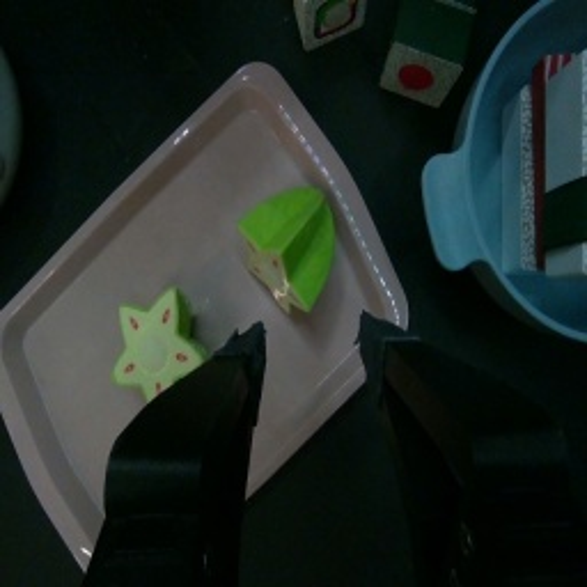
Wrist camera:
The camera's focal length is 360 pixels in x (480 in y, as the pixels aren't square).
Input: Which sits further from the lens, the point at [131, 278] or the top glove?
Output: The camera can't see the top glove from here.
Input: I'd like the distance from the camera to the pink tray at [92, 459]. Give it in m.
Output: The distance between the lens and the pink tray at [92, 459] is 0.203m.
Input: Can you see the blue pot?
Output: yes
